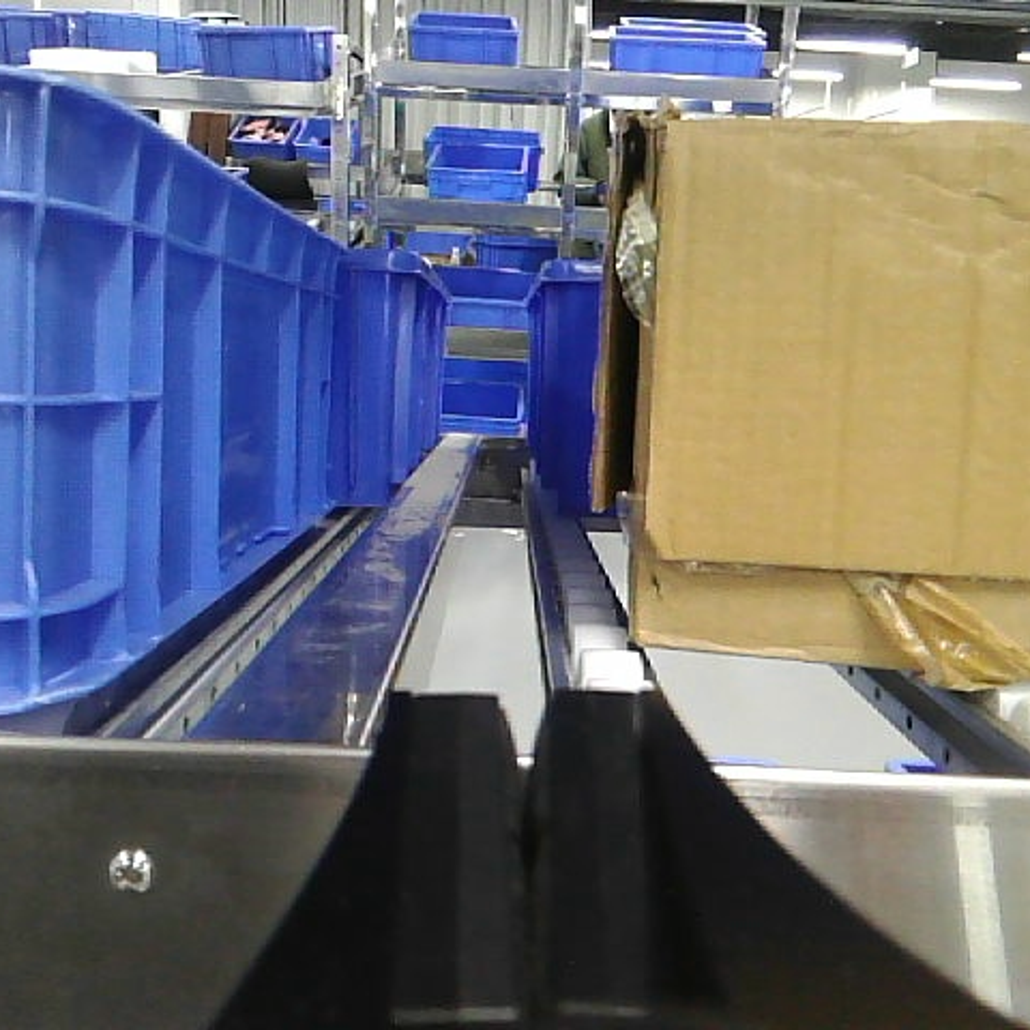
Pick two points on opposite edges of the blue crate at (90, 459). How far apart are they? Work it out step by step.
Physical span ≈ 16.1 cm
Edge pixels: (90, 91), (90, 689)
Apparent span = 689 − 91 = 598 px
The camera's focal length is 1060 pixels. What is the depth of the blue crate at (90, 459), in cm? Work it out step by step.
Distance = focal length × physical span ÷ apparent span = 1060 × 16.1 ÷ 598 = 28.5 cm
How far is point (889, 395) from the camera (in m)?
0.38
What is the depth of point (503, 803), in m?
0.10
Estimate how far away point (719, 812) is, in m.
0.09
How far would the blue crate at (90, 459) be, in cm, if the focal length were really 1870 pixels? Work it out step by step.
Distance = focal length × physical span ÷ apparent span = 1870 × 16.1 ÷ 598 = 50.3 cm
